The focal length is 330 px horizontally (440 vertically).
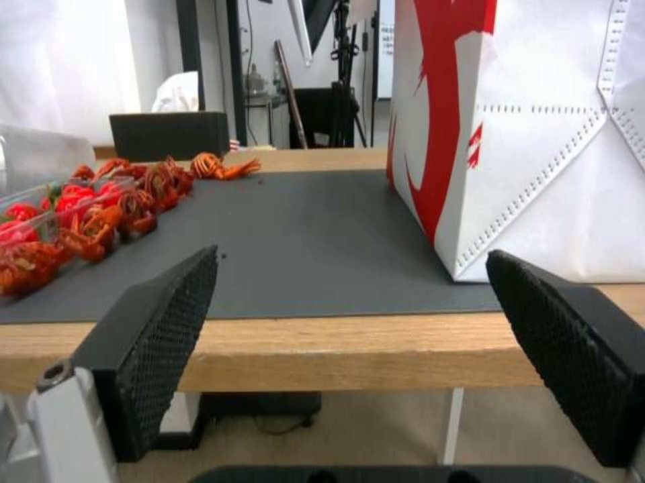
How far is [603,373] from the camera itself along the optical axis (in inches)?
2.84

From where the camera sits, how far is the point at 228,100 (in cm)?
131.7

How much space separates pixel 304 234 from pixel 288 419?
1.007 metres

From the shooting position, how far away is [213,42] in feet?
3.726

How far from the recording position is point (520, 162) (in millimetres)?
219

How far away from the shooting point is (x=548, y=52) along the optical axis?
20.3cm

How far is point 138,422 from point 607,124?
283 mm

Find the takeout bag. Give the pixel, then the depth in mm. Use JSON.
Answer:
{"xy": [537, 133], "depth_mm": 214}

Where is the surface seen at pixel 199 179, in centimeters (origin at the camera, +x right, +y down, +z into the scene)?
(-21.7, -8.4, 55.9)

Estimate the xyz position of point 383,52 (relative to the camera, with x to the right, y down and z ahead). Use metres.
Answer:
(0.442, -1.095, 2.474)

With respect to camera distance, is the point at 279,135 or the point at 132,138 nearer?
the point at 132,138

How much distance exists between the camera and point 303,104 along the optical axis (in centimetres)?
283.9

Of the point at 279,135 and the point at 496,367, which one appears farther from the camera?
the point at 279,135

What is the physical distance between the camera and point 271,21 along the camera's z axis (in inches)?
104.83

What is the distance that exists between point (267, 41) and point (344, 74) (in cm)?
96.3

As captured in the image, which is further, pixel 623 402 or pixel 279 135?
pixel 279 135

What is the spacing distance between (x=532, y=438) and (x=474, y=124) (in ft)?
3.927

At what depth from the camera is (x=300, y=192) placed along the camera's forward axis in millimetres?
473
